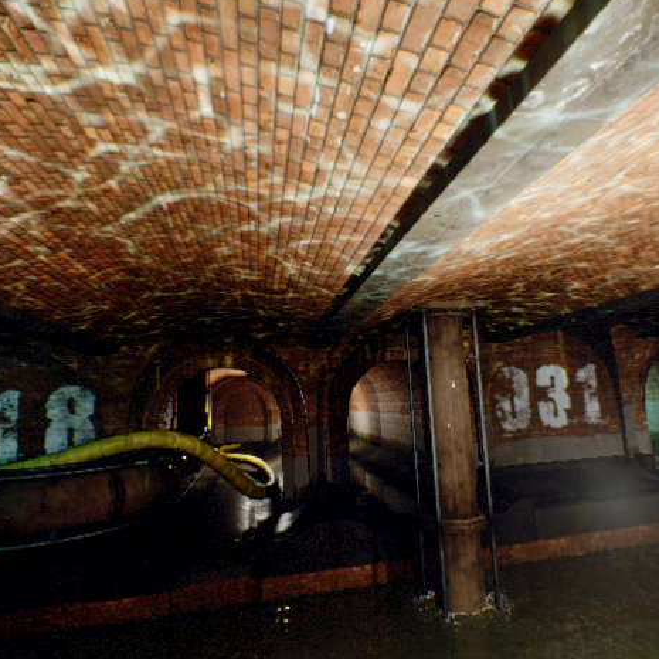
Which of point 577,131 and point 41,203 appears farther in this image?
point 41,203

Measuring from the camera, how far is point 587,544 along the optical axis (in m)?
10.8

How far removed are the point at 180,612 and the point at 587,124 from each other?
10724 millimetres

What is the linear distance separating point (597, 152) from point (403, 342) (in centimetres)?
1020

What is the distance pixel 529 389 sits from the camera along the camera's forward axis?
13677 millimetres

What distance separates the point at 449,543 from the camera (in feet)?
27.8

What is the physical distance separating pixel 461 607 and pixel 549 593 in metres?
3.78

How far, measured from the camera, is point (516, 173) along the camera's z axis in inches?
110

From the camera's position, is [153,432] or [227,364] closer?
[153,432]

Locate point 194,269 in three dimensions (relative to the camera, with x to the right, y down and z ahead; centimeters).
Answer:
(-177, -78, 620)

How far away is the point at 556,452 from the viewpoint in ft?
44.2

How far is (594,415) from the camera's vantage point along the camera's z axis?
1386 centimetres

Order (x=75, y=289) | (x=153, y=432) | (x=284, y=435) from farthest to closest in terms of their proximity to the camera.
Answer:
(x=284, y=435) > (x=153, y=432) > (x=75, y=289)

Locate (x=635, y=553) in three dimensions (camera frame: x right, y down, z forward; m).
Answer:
(7.53, 5.50, 10.51)

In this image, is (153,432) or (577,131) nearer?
(577,131)

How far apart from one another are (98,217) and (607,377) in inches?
593

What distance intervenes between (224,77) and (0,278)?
4.32 metres

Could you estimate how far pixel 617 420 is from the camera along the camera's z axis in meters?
14.0

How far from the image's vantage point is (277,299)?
7.57 metres

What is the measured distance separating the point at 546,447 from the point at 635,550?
11.2 feet

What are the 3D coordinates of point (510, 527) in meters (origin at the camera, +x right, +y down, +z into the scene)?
(4.39, 4.79, 10.52)

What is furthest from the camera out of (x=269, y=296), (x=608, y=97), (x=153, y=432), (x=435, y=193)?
(x=153, y=432)

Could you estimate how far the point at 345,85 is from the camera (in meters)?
2.46
